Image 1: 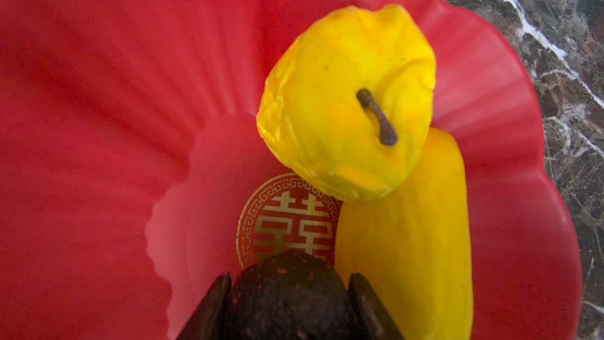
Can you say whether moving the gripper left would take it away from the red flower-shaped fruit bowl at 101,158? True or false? False.
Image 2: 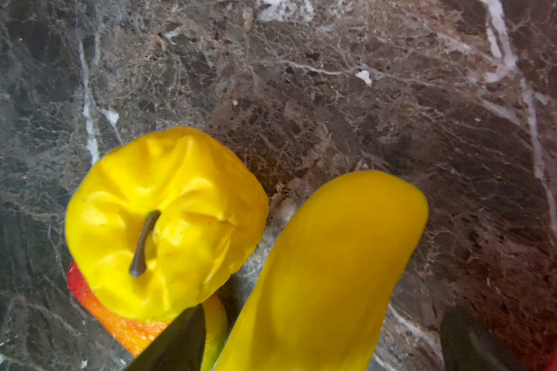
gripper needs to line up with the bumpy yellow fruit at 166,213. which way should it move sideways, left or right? Left.
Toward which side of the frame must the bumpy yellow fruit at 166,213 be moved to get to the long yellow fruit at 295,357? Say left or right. Right.
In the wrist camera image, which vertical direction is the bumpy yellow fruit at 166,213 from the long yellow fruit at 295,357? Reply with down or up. Up.
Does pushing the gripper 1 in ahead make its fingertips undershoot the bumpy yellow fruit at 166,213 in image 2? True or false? False.
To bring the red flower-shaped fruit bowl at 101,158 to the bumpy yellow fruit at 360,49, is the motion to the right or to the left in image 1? Right.
